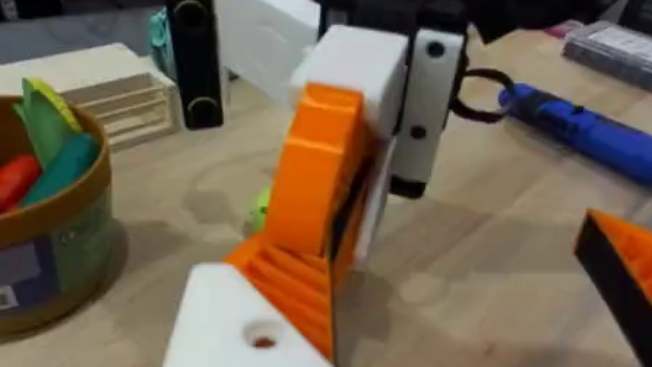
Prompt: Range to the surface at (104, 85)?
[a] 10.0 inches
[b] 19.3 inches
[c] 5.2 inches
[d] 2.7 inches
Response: b

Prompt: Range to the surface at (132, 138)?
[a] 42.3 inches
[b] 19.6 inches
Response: b

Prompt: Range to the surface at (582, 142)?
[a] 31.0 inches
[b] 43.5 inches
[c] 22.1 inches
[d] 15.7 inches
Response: c

